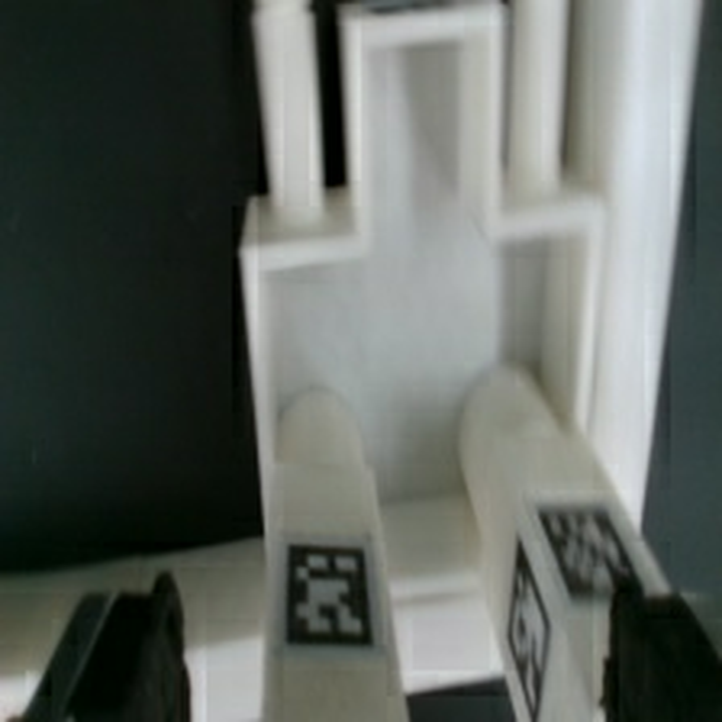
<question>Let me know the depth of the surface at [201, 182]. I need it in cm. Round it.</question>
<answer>16cm</answer>
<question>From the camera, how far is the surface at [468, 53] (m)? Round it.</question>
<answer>0.15m</answer>
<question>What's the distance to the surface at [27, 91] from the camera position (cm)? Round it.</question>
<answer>14cm</answer>
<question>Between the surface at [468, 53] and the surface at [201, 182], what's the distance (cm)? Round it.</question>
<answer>8cm</answer>
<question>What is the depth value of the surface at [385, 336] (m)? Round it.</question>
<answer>0.18m</answer>
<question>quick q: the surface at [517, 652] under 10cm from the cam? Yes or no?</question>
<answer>no</answer>
